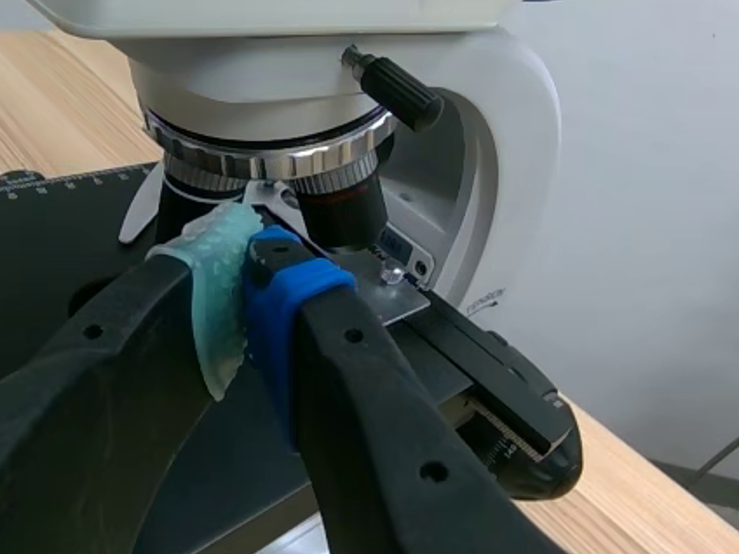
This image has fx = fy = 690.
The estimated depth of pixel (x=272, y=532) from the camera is 156 millimetres.
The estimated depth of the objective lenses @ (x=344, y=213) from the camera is 184 millimetres.
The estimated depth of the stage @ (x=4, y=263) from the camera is 182 millimetres.
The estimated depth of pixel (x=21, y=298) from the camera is 173 millimetres.
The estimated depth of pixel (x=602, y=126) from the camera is 1198 millimetres.
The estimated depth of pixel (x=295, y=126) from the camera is 152 millimetres.
